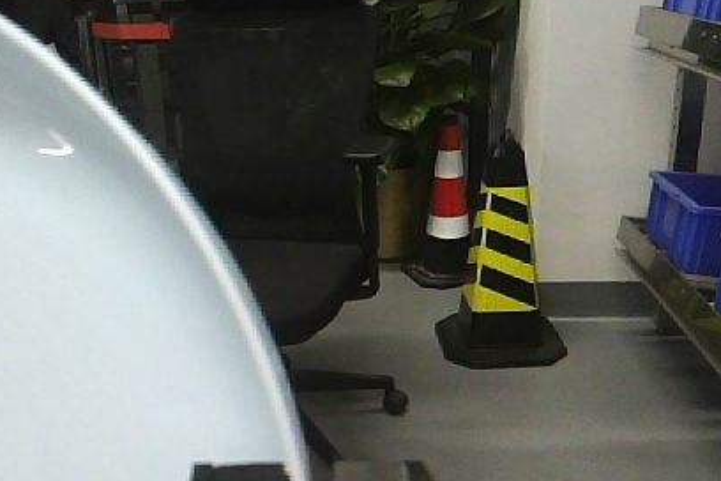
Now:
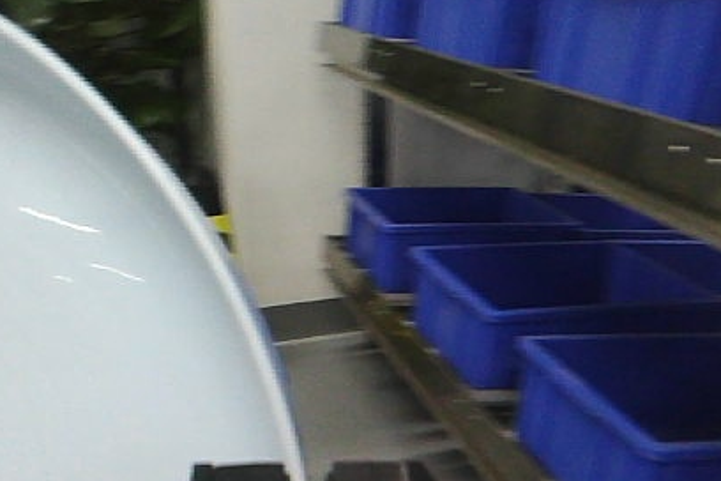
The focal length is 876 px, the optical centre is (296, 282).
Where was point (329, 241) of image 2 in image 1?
[628, 222]
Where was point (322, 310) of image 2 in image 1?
[614, 293]
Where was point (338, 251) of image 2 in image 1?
[636, 233]
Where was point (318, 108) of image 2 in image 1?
[630, 90]
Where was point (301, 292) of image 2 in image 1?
[593, 273]
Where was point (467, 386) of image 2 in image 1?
out of view
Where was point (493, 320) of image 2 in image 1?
out of view
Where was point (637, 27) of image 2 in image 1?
out of view
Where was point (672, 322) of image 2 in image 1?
out of view
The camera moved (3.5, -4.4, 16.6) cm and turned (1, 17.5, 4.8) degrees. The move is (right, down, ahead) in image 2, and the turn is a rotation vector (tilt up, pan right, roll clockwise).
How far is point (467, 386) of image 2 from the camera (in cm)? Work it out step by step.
In image 1: out of view, so can't triangulate
Depth by eye ≈ 154.0 cm
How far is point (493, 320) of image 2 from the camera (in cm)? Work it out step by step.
In image 1: out of view, so can't triangulate
Depth by eye ≈ 146.6 cm
